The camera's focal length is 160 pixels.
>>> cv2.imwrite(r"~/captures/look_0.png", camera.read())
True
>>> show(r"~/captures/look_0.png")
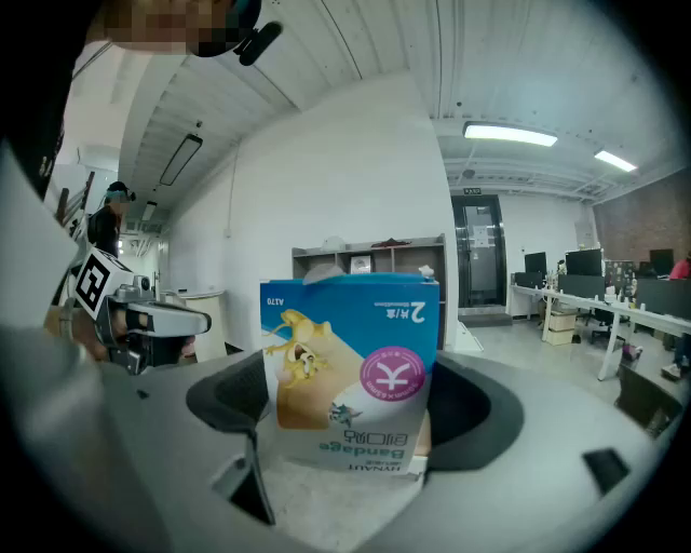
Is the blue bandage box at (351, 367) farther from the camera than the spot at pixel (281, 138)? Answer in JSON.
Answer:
{"estimate": false}
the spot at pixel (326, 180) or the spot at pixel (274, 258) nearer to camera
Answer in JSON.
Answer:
{"estimate": "spot at pixel (326, 180)"}
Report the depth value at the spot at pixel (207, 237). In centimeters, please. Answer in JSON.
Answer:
{"estimate_cm": 168.8}
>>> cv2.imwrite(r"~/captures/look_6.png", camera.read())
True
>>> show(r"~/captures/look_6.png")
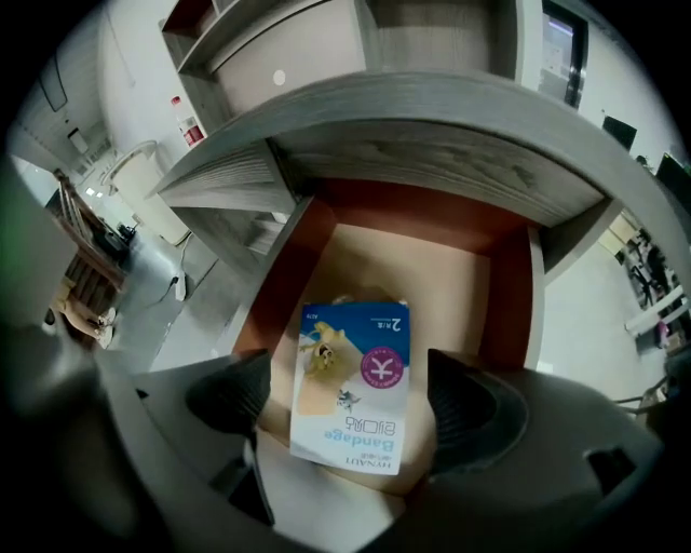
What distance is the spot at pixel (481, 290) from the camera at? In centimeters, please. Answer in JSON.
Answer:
{"estimate_cm": 13.5}
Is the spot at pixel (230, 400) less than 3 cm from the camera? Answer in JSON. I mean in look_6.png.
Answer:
{"estimate": false}
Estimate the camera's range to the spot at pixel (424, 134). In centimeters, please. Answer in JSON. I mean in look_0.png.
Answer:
{"estimate_cm": 78.2}
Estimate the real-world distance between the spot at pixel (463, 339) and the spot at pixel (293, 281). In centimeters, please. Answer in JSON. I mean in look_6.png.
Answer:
{"estimate_cm": 17.2}
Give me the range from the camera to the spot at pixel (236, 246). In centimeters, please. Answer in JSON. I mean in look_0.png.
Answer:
{"estimate_cm": 142.7}
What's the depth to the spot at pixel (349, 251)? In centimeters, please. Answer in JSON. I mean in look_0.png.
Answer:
{"estimate_cm": 86.3}
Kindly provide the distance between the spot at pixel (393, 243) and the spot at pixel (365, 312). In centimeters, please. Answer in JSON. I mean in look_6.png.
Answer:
{"estimate_cm": 9.1}
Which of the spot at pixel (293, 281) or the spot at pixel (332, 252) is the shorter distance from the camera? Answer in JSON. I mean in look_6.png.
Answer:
{"estimate": "spot at pixel (293, 281)"}
